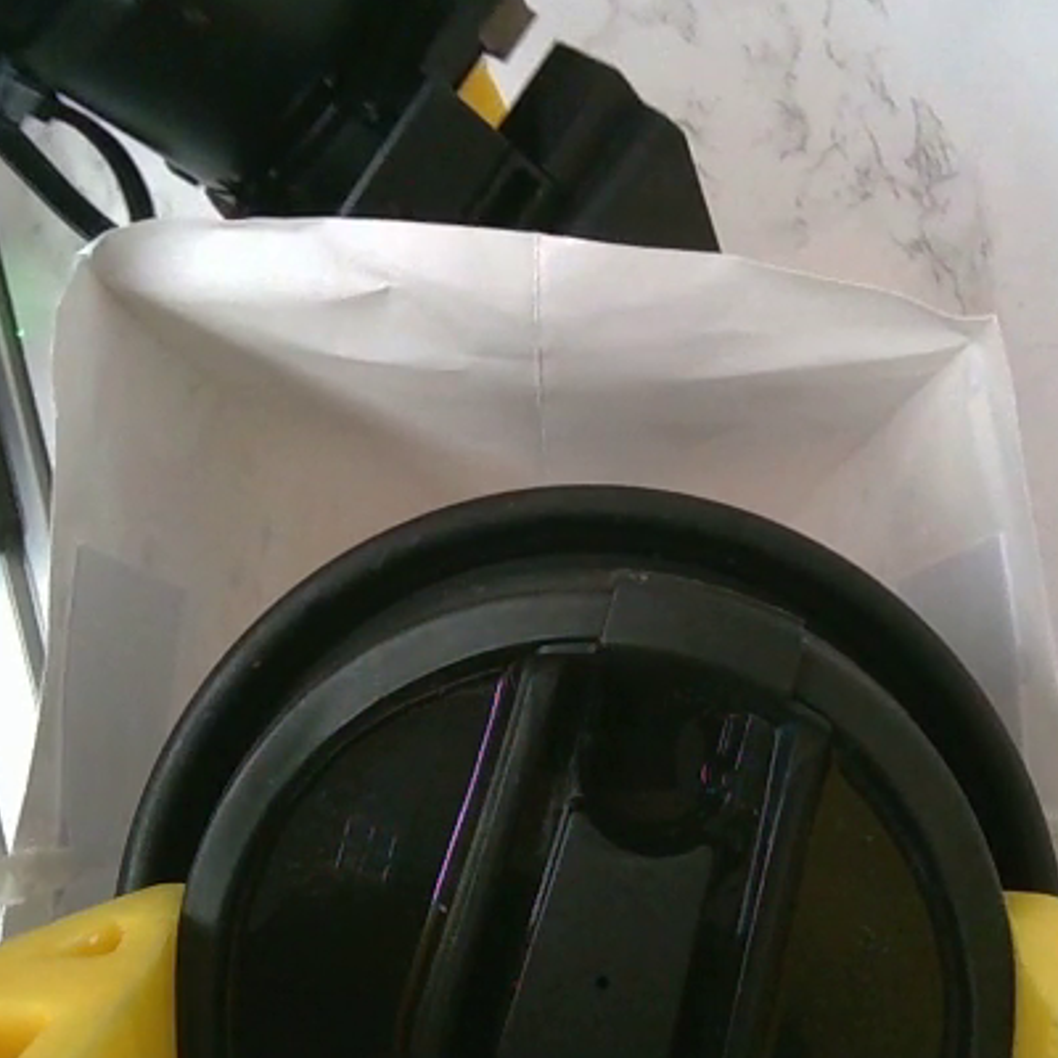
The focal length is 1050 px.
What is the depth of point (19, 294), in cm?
41.0
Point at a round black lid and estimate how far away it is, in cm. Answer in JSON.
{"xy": [569, 829], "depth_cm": 8.2}
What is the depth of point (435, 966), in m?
0.080
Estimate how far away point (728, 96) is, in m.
0.424
